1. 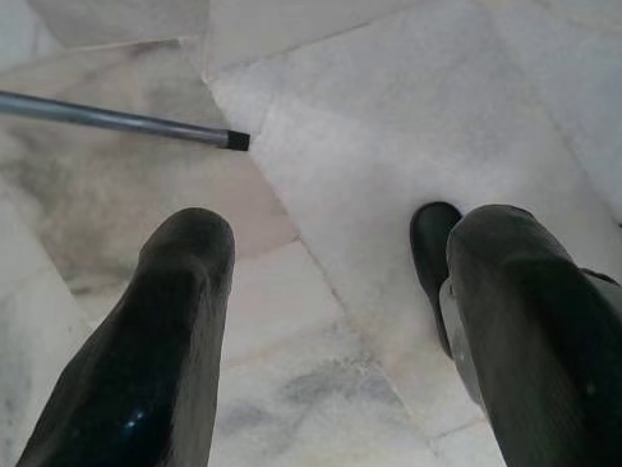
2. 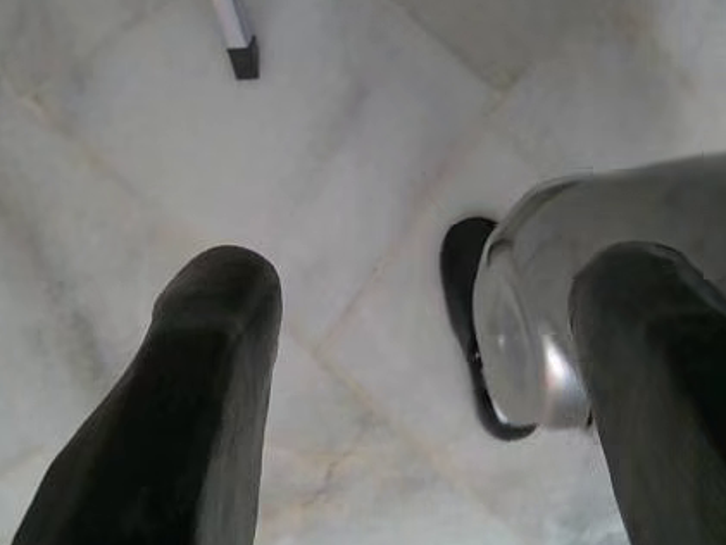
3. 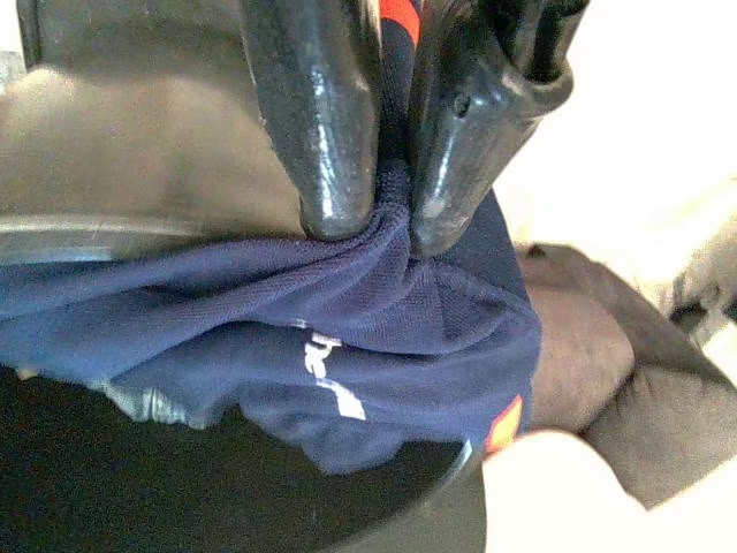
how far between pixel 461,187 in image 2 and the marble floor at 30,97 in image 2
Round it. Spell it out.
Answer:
fifteen inches
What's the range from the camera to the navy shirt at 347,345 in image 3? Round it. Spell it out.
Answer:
five inches
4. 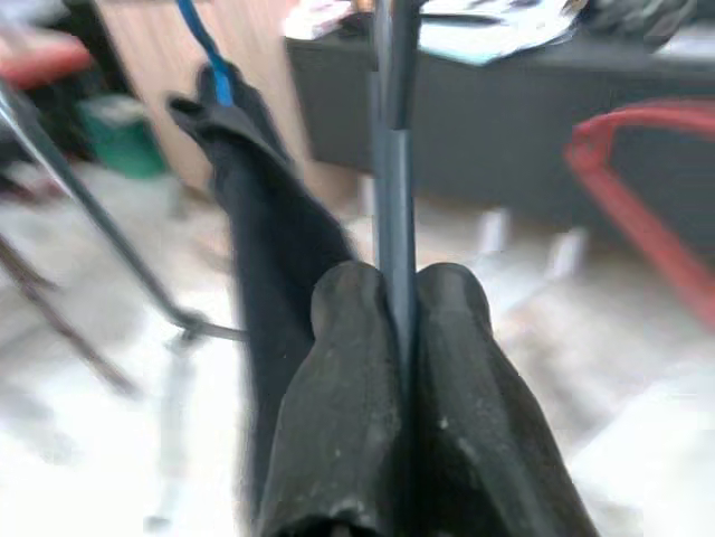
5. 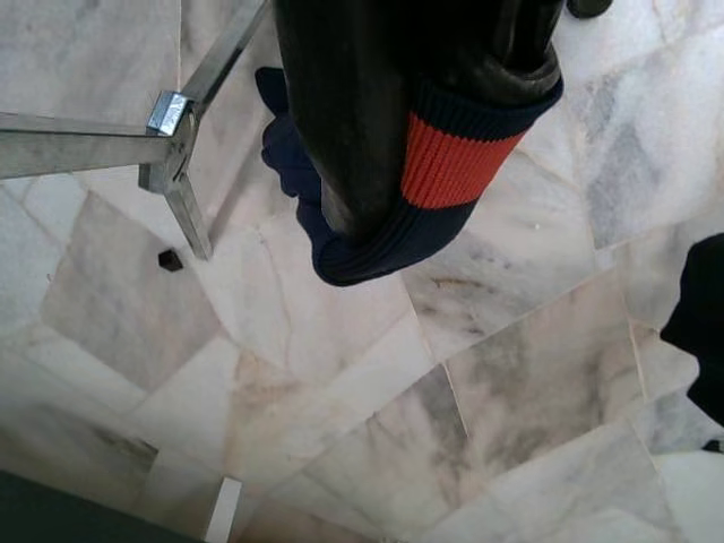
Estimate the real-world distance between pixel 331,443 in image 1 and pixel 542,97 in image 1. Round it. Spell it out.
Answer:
nineteen inches
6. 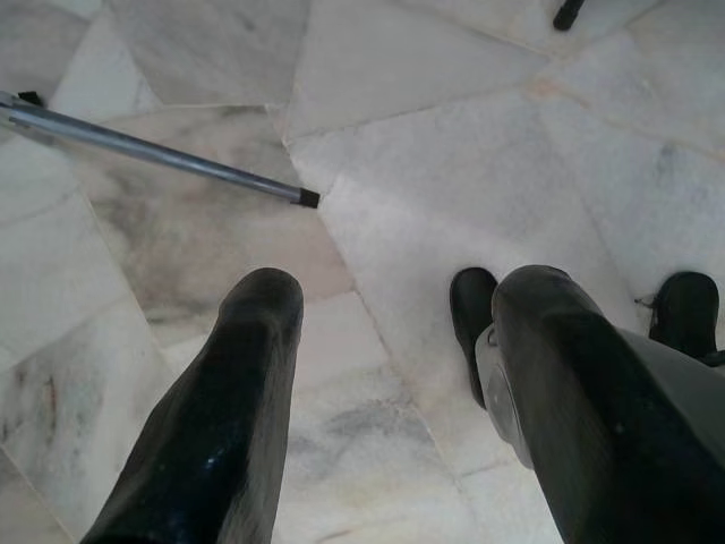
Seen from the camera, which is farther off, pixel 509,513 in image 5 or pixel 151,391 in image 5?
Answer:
pixel 509,513 in image 5
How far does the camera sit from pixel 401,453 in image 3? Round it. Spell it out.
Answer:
ten inches
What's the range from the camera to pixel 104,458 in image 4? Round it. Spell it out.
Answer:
thirty-nine inches
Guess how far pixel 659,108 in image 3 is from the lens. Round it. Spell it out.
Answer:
thirty-five inches
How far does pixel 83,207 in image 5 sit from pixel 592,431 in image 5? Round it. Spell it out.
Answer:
thirty-eight inches
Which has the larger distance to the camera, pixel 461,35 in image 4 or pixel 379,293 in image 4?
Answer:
pixel 461,35 in image 4
